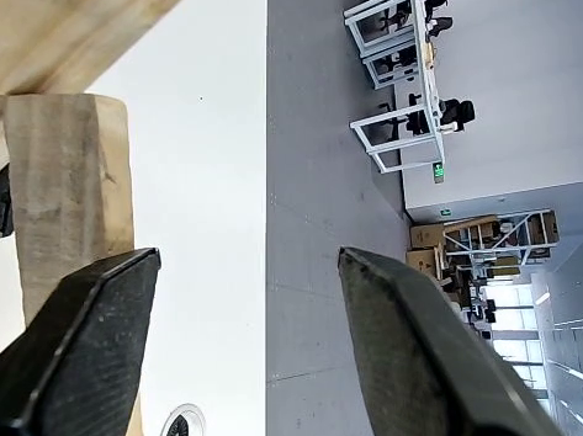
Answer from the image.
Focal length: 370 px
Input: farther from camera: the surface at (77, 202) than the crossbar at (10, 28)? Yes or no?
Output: yes
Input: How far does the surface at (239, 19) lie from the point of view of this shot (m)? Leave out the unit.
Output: 0.486
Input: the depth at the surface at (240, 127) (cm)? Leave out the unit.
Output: 45.0
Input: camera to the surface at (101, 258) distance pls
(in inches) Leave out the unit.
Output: 3.5
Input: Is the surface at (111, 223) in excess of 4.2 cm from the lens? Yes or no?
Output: yes
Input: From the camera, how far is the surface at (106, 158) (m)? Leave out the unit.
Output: 0.088
